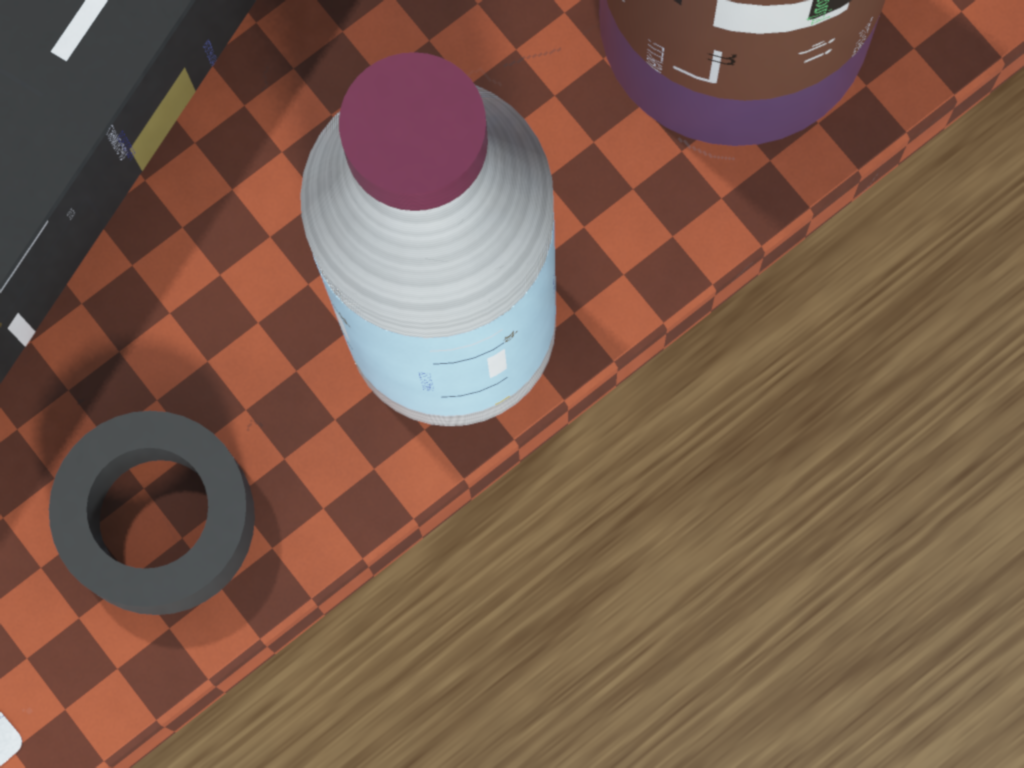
Of the bottle @ (435,240) and the point at (575,589), the more remote from the camera is the point at (575,589).
From the lens, the point at (681,3) is about 60 cm away.
From the lens, the point at (560,240) is about 69 cm away.
From the lens, the point at (627,738) is about 138 cm away.
The vector from the point at (681,3) to the bottle @ (435,240) has a length of 11 cm.
A straight line from the point at (319,15) to the point at (627,738) would be 75 cm long.
As the crow flies, the point at (96,551) to the point at (575,589) is 76 cm.
